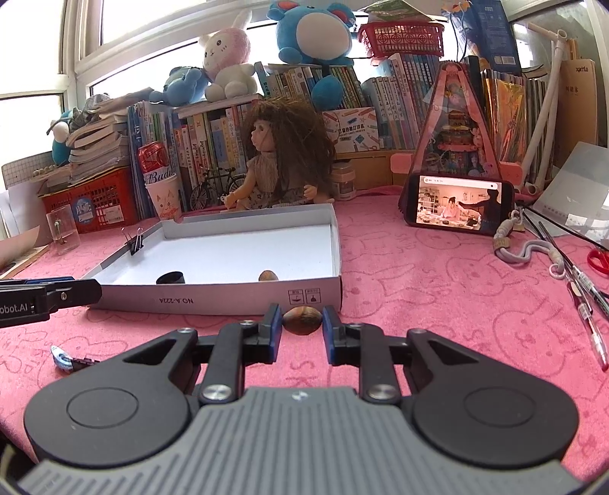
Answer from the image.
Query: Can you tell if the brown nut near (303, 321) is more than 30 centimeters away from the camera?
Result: no
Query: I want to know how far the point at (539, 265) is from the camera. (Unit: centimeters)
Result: Close to 24.4 centimeters.
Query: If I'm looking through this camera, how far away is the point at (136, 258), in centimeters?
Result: Somewhere near 38.4 centimeters.
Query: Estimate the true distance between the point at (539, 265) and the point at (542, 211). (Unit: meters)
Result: My estimate is 0.223 meters.
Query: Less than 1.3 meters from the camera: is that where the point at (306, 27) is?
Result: yes
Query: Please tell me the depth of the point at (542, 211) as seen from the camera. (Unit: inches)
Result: The camera is 14.8 inches from the point at (542, 211).
